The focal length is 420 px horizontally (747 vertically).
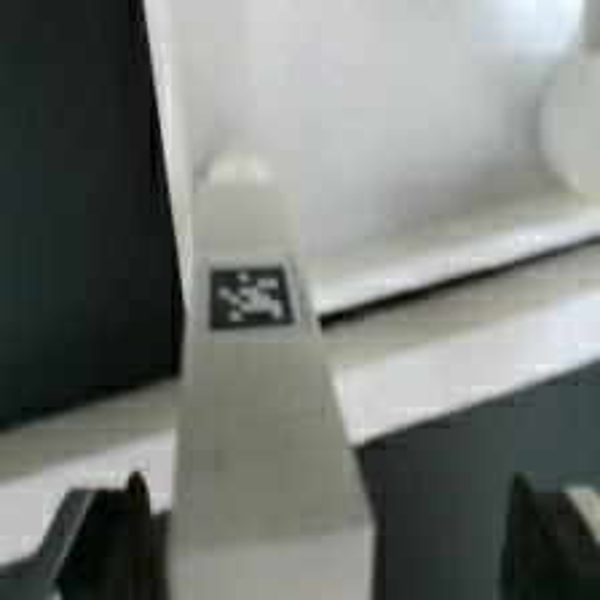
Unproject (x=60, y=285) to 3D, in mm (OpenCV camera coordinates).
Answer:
(-111, -3, 193)

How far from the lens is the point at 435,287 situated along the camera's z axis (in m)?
0.22

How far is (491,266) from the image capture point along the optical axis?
22.1cm

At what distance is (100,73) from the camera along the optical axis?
0.18 m

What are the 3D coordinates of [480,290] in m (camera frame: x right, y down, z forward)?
(0.088, -0.001, 0.213)

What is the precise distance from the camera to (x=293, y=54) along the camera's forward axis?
19.0 cm

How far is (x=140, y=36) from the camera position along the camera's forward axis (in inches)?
7.13

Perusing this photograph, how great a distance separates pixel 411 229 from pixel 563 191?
3.12 inches

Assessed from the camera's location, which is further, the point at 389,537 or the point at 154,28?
the point at 389,537

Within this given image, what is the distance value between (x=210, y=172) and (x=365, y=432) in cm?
9.8

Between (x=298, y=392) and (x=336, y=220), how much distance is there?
12.1 centimetres

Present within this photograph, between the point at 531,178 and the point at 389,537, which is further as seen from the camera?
the point at 389,537

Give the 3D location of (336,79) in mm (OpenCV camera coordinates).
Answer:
(15, -56, 195)

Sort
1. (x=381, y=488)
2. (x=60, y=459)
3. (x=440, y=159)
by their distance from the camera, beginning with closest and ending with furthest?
(x=60, y=459) < (x=440, y=159) < (x=381, y=488)

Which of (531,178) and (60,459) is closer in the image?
(60,459)

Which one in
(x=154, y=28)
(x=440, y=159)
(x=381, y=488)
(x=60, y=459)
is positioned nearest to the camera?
(x=154, y=28)

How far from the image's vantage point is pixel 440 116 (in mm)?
205

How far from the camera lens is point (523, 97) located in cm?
20.9

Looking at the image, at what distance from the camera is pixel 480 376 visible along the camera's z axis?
0.20 metres

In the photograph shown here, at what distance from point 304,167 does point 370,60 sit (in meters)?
0.04

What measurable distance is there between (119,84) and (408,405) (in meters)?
0.15

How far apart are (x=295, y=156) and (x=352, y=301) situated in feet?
0.16

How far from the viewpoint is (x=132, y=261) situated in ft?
0.64
